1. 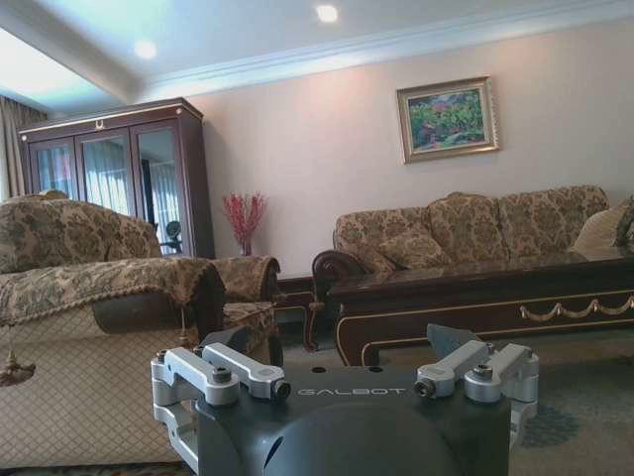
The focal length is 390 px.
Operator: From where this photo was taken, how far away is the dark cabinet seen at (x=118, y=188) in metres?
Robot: The depth is 3.4 m.
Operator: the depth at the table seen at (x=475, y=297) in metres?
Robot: The camera is 1.3 m from the table seen at (x=475, y=297).
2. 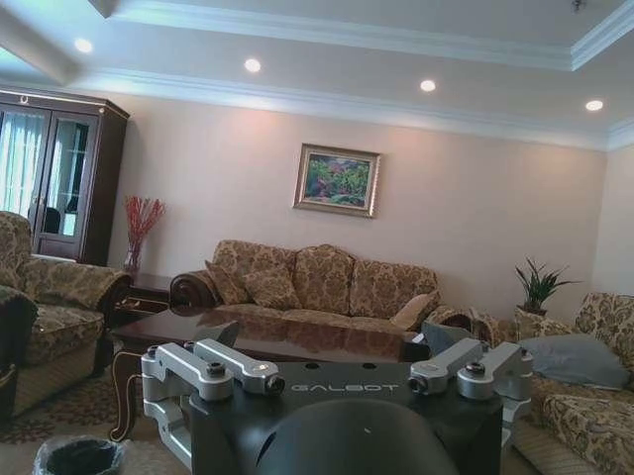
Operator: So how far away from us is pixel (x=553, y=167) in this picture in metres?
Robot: Maybe 3.8 m.
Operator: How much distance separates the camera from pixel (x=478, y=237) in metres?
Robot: About 3.8 m.
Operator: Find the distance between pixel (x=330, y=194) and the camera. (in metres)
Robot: Pixel (x=330, y=194) sits about 3.9 m away.
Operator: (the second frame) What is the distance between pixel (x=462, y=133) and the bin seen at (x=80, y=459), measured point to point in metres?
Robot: Around 3.9 m, point to point.
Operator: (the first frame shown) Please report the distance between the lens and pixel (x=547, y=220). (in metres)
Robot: That's 2.9 m.
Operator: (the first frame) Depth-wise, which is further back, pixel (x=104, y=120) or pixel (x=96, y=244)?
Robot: I think pixel (x=104, y=120).
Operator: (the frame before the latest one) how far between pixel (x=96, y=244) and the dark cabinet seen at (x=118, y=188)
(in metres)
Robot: It comes to 1.9 m.
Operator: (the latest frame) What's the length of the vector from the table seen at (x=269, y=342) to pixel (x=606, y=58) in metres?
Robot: Somewhere around 2.9 m.
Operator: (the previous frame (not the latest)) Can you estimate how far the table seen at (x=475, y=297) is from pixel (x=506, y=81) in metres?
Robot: They're about 2.8 m apart.
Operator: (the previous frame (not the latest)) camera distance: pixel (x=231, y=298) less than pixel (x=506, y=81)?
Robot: yes
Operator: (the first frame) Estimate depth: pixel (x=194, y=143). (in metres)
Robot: Around 3.5 m.
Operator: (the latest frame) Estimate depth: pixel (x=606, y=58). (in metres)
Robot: I'd say 2.6 m.
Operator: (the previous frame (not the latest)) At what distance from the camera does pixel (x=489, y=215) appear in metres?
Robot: Depth: 3.1 m.
